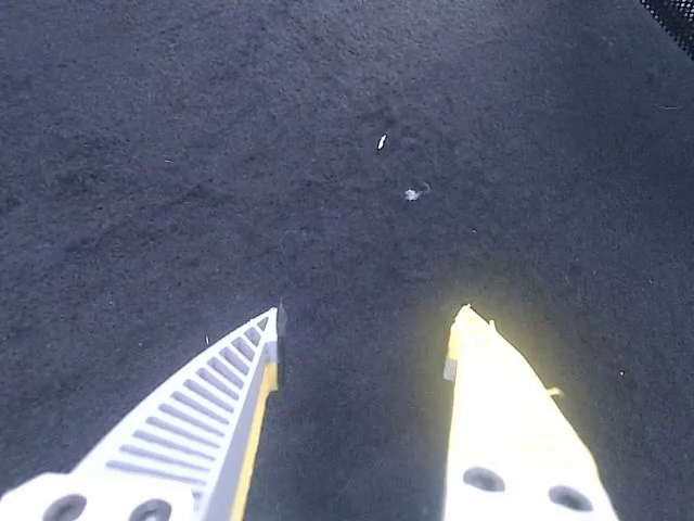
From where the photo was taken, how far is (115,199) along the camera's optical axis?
0.178 m

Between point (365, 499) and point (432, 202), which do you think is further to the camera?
point (432, 202)

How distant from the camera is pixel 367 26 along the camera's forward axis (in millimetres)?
247

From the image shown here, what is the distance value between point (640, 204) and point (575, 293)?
8.0 centimetres

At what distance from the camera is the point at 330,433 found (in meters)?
0.177

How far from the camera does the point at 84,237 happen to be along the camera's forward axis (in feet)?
0.558

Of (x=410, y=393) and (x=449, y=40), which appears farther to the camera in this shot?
(x=449, y=40)

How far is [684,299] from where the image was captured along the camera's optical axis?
261mm

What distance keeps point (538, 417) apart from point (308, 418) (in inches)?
3.95

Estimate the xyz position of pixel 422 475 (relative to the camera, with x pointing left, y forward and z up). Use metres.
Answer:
(-0.033, 0.184, -0.082)

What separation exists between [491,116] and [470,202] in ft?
0.182

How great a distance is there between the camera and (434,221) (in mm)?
222

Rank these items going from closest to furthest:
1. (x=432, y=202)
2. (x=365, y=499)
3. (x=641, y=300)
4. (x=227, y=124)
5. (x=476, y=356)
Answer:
1. (x=476, y=356)
2. (x=365, y=499)
3. (x=227, y=124)
4. (x=432, y=202)
5. (x=641, y=300)

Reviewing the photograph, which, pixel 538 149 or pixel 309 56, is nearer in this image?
pixel 309 56

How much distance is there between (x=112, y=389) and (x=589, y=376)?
0.198m

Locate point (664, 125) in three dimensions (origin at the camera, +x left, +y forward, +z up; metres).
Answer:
(-0.205, 0.306, 0.080)

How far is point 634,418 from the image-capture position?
0.739ft

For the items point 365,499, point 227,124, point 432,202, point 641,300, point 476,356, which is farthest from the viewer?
point 641,300

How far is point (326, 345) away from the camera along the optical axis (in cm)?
18.7

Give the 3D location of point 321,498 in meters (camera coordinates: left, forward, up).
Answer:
(0.004, 0.169, -0.084)

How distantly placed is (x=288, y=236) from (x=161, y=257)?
0.159ft

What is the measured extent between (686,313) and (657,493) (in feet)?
0.312

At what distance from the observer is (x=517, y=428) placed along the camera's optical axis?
8.9 cm
